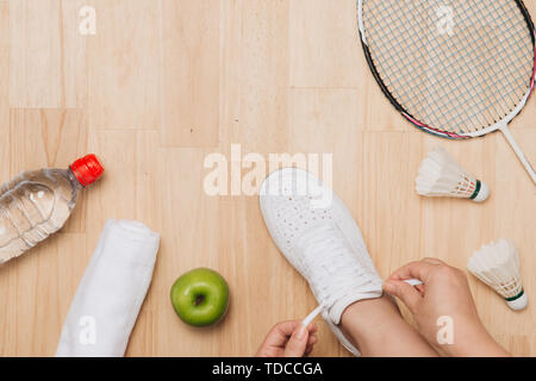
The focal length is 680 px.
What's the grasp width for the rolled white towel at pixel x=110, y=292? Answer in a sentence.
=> The physical width of the rolled white towel at pixel x=110, y=292 comes out to 0.073 m.
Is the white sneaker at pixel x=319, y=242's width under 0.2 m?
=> yes
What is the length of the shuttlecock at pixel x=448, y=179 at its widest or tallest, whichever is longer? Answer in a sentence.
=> The actual length of the shuttlecock at pixel x=448, y=179 is close to 0.085 m.
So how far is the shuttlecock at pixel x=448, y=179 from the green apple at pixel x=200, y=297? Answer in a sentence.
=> The shuttlecock at pixel x=448, y=179 and the green apple at pixel x=200, y=297 are 0.317 m apart.
